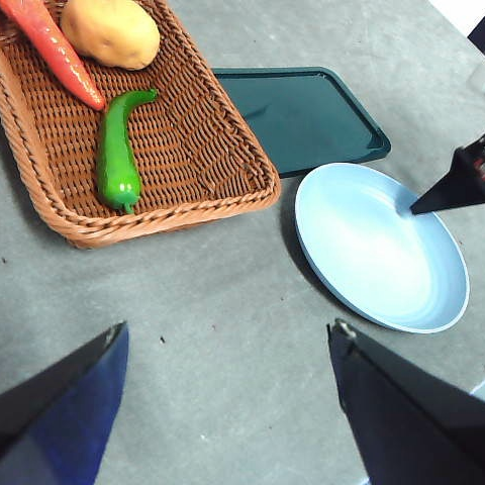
**sideways + vertical offset from gripper axis to the pepper at column 117, row 153
(Unit: mm)**
90 millimeters left, 11 millimeters up

**sideways + vertical offset from gripper axis to the round yellow fruit at column 111, row 30
(Unit: mm)**
109 millimeters left, 106 millimeters up

**sideways + vertical offset from gripper axis to the carrot at column 52, row 45
(Unit: mm)**
151 millimeters left, 91 millimeters up

**Left or right of the gripper: the blue plate at column 383, row 253?**
Right

**Left/right offset of the woven basket at column 52, row 193 with respect to the end effector (mm)?**
114 millimeters left

**Tell me the along-axis distance from the gripper's tips to the carrot at column 52, row 45. (Unit: mm)**
~309 millimeters

**What is the distance between the camera and the blue plate at column 383, row 253 (mm)?**
~477 millimeters

